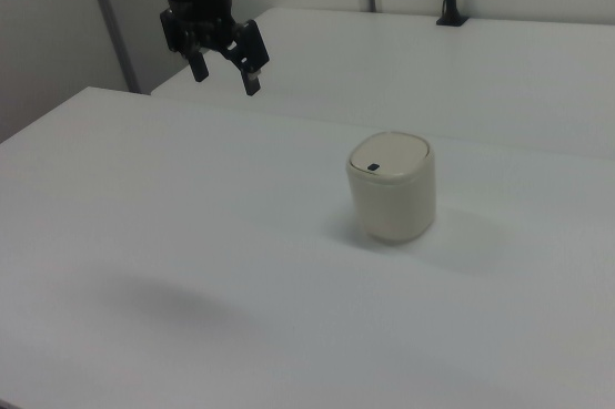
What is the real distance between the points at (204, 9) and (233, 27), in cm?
4.1
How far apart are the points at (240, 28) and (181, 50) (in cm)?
13.4
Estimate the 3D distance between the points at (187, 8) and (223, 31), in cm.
5.3
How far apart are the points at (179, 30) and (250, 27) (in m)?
0.129
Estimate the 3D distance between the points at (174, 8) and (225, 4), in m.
0.060
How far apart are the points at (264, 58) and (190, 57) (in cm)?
12.0
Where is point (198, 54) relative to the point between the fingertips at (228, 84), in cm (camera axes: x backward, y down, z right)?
-0.1, -4.1, -4.1
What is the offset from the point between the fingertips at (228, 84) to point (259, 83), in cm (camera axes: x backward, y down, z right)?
3.3, 0.2, 4.7
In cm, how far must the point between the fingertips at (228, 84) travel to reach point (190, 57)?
6.1
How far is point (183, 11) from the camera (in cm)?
79.9
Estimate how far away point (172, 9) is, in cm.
80.8
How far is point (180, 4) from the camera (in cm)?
79.4
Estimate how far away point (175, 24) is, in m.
0.874
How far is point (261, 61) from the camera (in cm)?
84.1
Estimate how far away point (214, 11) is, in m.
0.804
